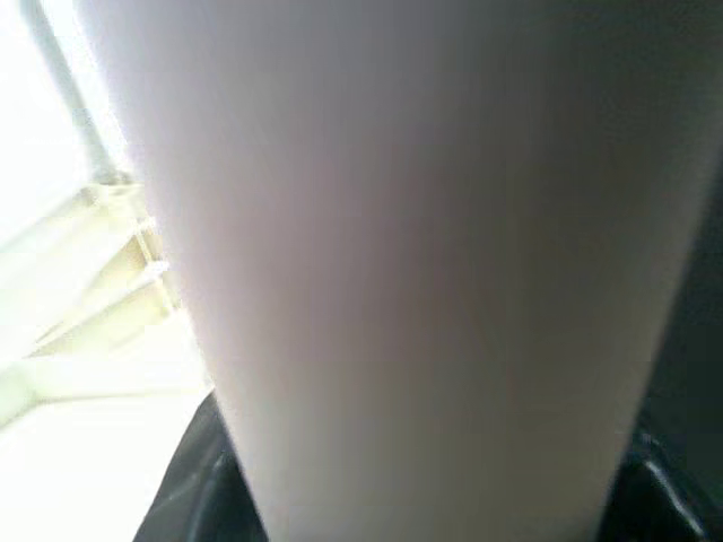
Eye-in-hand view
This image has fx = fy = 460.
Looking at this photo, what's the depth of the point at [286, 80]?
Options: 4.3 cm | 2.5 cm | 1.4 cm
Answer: 4.3 cm
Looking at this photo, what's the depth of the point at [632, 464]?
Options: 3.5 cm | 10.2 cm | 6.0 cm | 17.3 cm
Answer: 6.0 cm
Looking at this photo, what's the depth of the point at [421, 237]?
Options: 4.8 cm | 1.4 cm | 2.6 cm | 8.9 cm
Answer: 4.8 cm
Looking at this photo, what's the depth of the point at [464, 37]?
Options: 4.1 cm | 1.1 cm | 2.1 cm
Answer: 4.1 cm
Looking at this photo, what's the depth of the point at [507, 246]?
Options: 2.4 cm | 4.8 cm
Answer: 4.8 cm
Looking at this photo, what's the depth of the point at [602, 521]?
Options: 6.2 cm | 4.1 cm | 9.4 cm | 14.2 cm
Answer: 6.2 cm
